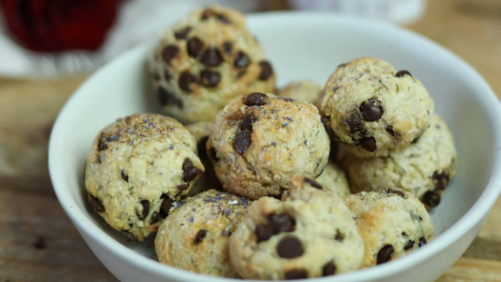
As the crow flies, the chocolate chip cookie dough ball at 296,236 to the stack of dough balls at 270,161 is 35 millimeters.
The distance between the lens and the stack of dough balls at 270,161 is 251 millimeters.
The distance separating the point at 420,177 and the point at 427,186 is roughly 5 millimeters.
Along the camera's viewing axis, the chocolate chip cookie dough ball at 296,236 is 224 millimeters out.
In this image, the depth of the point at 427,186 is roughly 281 millimeters.
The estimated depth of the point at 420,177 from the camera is 279 millimeters.
